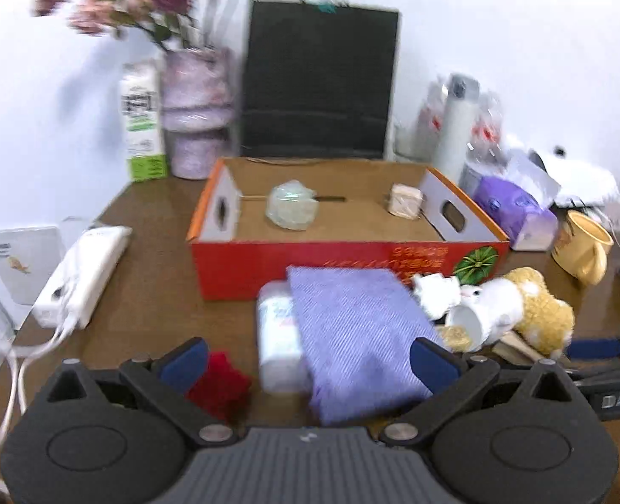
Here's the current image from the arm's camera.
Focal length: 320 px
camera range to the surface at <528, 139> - 62 centimetres
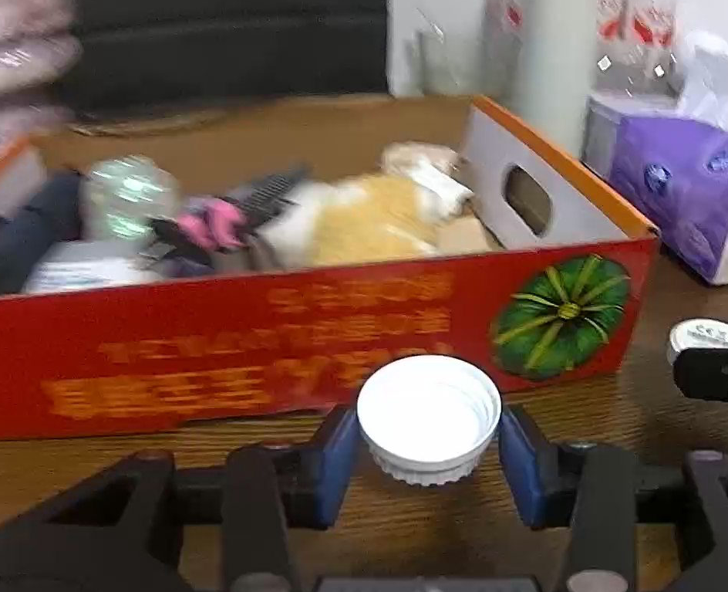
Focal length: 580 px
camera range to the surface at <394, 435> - 15 centimetres
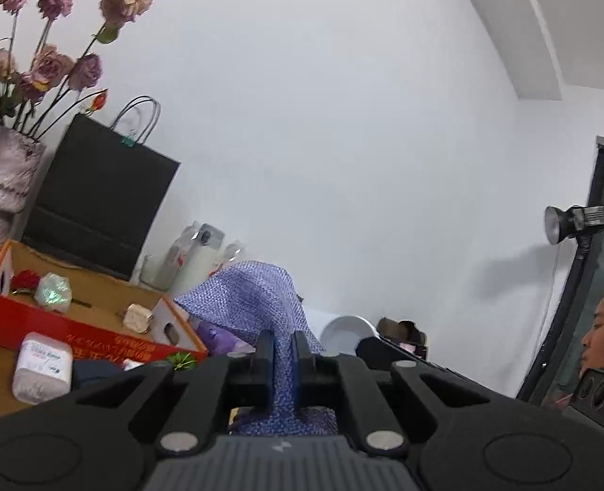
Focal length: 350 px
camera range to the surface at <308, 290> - 112 centimetres
